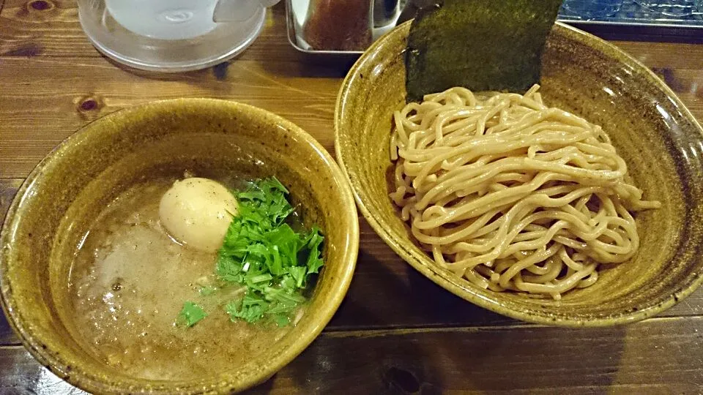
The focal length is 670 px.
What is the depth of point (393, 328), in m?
0.37
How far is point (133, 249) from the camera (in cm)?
34.7
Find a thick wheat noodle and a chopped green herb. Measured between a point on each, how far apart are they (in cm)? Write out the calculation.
Thick wheat noodle: at (513, 191), depth: about 36.9 cm
Chopped green herb: at (266, 255), depth: about 33.7 cm
Difference across the image: about 13.5 cm
Depth difference = 36.9 - 33.7 = 3.2 cm
Total distance = sqrt(difference across the image^2 + depth difference^2) = sqrt(13.5^2 + 3.2^2) = 13.9 cm
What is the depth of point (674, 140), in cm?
38.9
